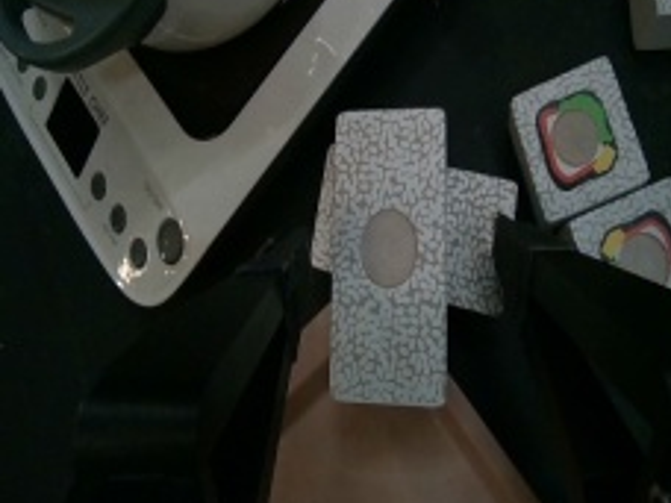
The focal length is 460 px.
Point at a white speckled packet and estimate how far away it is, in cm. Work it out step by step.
Position in the image: (392, 257)
Edges: (334, 257), (442, 257)
Size in the image = 442 − 334 = 108 px
Physical size ≈ 3.7 cm
Depth = focal length × physical size ÷ size in the image = 460 × 3.7 ÷ 108 = 15.8 cm
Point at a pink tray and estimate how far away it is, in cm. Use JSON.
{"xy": [410, 477], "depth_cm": 16.8}
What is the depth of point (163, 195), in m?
0.187
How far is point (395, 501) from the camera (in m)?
0.168
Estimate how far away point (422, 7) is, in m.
0.204
